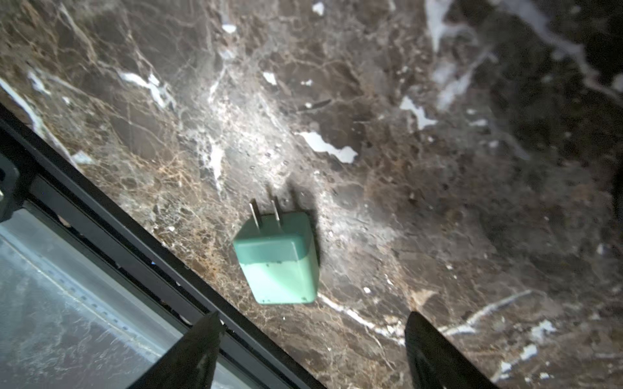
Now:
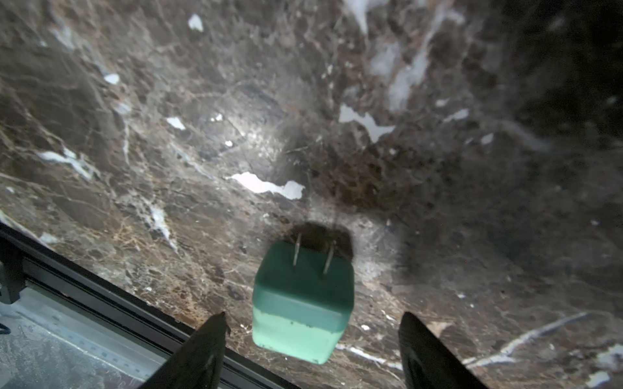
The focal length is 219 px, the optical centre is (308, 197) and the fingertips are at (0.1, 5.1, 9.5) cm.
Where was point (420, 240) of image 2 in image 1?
[431, 214]
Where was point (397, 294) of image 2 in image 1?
[402, 260]
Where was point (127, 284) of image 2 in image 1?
[149, 220]
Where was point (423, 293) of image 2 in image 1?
[422, 261]
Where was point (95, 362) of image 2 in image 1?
[70, 306]
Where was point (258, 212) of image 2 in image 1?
[311, 168]
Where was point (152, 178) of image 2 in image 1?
[227, 119]
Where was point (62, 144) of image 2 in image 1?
[151, 70]
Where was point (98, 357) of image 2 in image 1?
[77, 299]
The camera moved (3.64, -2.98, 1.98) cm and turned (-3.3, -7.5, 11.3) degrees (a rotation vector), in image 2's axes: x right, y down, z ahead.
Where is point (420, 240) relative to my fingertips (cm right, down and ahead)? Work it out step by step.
In image 1: (431, 214)
Lens distortion: small
With the camera's turn undone = (431, 214) rotated by (3.3, 7.5, -11.3) degrees = (472, 173)
Parallax in y = 173 - 240 = -67 px
Pixels from centre = 173 - 197 = -24 px
Depth = (focal length * move down - pixels from centre * move ahead) / parallax = (219 * (-2.98) - (-24) * 1.98) / (-67) = (-652.62 - (-47.52)) / (-67) = -605.1 / (-67) = 9.0 cm
Right of the camera = (x - centre x) * depth / focal length = (420 - 308) * 9.0 / 219 = 4.6 cm
Down from the camera = (y - centre y) * depth / focal length = (240 - 197) * 9.0 / 219 = 1.8 cm
Offset = (right, down, depth) - fingertips = (4.6, 1.8, 9.0) - (0.1, 5.1, 9.5) = (4.5, -3.3, -0.5) cm
Would closing now pinch that exact spot? no
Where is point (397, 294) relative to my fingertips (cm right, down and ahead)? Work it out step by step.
In image 1: (402, 260)
Lens distortion: small
With the camera's turn undone = (402, 260) rotated by (3.3, 7.5, -11.3) degrees = (447, 227)
Parallax in y = 227 - 294 = -67 px
Pixels from centre = 227 - 197 = 30 px
Depth = (focal length * move down - pixels from centre * move ahead) / parallax = (219 * (-2.98) - 30 * 1.98) / (-67) = (-652.62 - 59.4) / (-67) = -712.02 / (-67) = 10.6 cm
Right of the camera ~ 4.3 cm
Down from the camera ~ 4.4 cm
Offset = (right, down, depth) - fingertips = (4.3, 4.4, 10.6) - (0.1, 5.1, 9.5) = (4.2, -0.7, 1.1) cm
Would closing now pinch that exact spot? maybe
